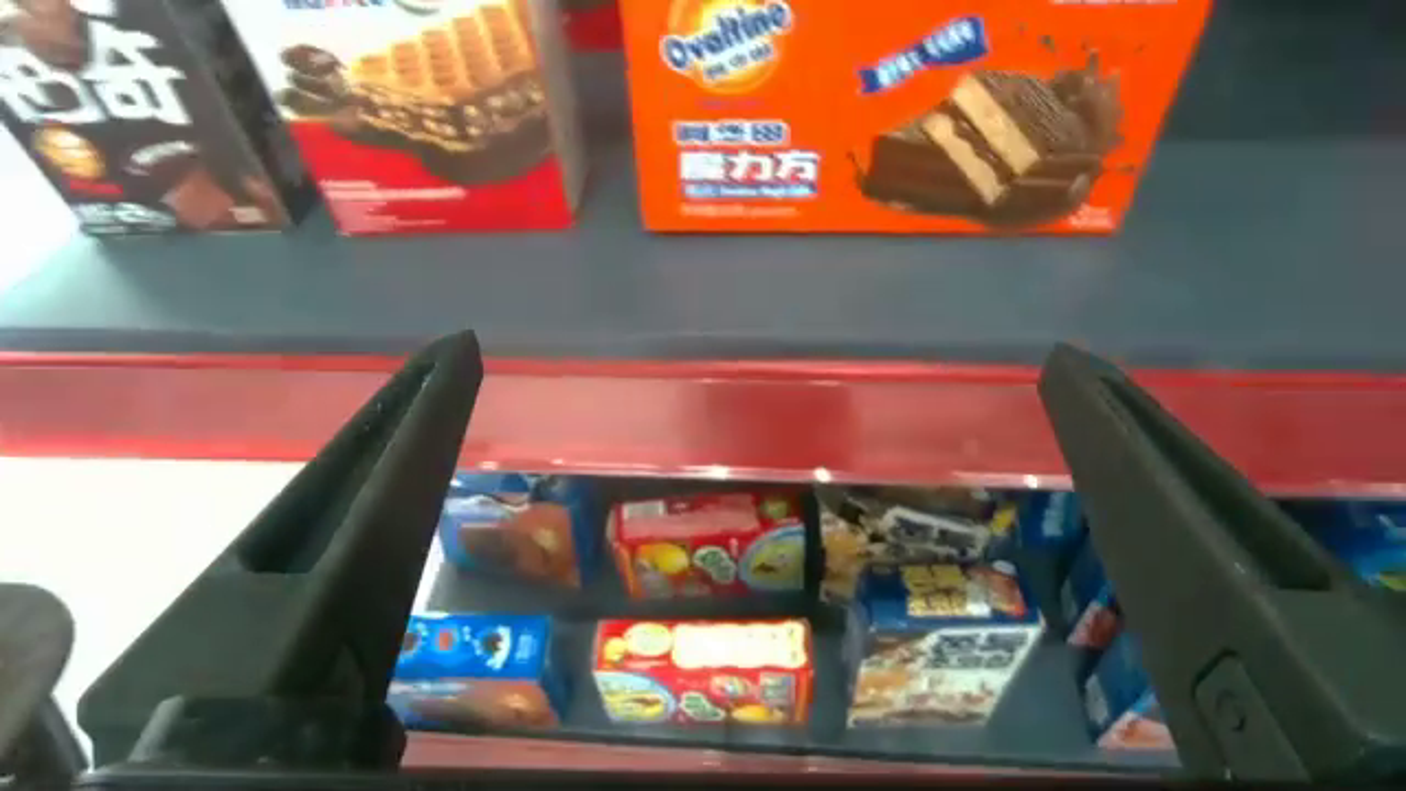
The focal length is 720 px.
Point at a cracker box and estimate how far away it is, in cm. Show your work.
Position in the image: (686, 671)
Edges: (594, 672), (811, 672)
Span in pixels = 811 - 594 = 217 px
Actual span ≈ 15.2 cm
Distance = focal length × actual span / span in pixels = 720 × 15.2 / 217 = 50.4 cm
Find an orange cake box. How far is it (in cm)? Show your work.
Position in the image: (901, 117)
Edges: (633, 116), (1163, 116)
Span in pixels = 1163 - 633 = 530 px
Actual span ≈ 17.3 cm
Distance = focal length × actual span / span in pixels = 720 × 17.3 / 530 = 23.5 cm
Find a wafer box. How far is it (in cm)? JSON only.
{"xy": [139, 117], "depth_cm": 26.3}
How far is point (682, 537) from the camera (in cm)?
56.9
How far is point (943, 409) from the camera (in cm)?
22.7
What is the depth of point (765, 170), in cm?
25.5
